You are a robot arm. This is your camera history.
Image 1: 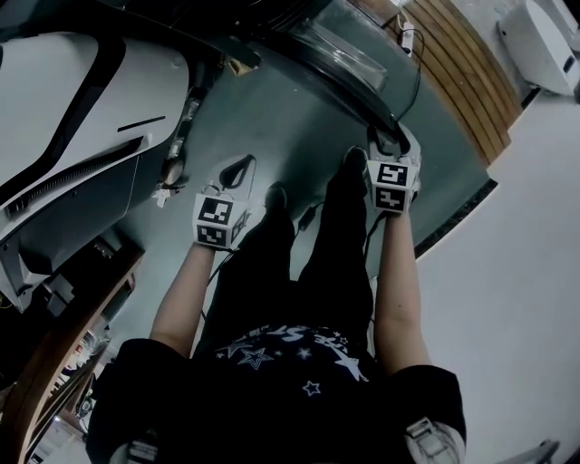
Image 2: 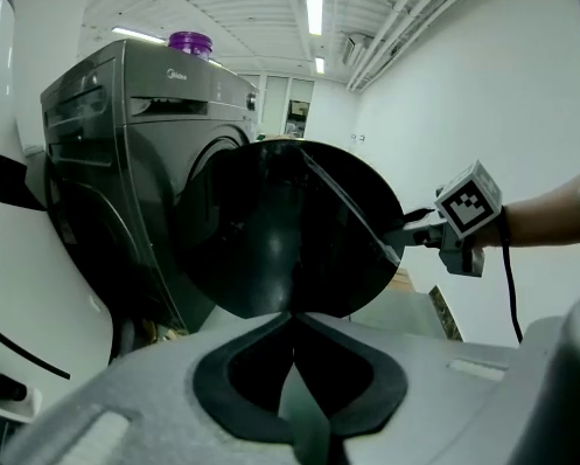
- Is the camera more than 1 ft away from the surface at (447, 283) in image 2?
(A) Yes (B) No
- (A) Yes
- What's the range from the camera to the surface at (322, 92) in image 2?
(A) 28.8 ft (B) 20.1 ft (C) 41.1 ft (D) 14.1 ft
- (D) 14.1 ft
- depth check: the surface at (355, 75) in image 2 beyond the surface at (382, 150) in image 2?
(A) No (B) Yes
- (B) Yes
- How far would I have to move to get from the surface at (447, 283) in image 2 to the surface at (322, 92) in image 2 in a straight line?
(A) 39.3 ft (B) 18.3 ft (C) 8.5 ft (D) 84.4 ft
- (B) 18.3 ft
